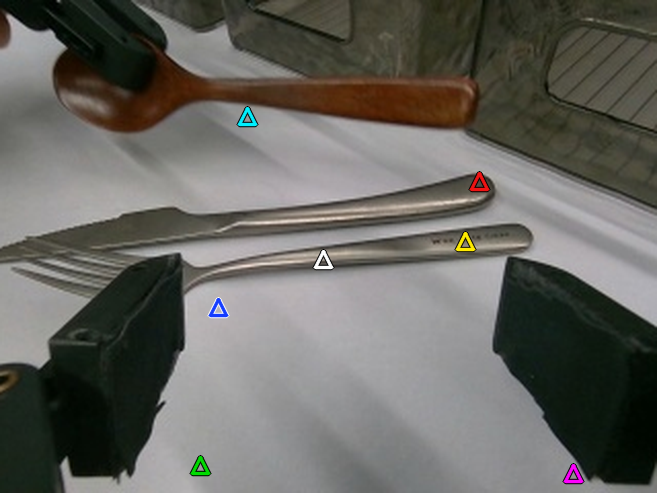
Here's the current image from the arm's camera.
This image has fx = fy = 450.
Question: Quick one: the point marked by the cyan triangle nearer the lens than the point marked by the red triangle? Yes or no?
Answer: No.

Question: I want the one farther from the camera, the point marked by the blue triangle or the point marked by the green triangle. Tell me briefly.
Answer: The point marked by the blue triangle, by depth.

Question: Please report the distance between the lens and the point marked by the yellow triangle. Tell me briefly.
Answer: 18 centimeters, roughly.

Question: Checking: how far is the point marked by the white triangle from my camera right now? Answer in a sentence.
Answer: That's 17 centimeters.

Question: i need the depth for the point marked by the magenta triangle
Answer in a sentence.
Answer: It's roughly 12 centimeters from the lens.

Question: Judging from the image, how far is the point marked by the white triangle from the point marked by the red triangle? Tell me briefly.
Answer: Estimated: 7 centimeters.

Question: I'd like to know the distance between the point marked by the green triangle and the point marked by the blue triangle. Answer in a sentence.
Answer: My estimate is 6 centimeters.

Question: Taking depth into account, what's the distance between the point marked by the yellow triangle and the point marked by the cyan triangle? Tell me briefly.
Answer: Around 14 centimeters, point to point.

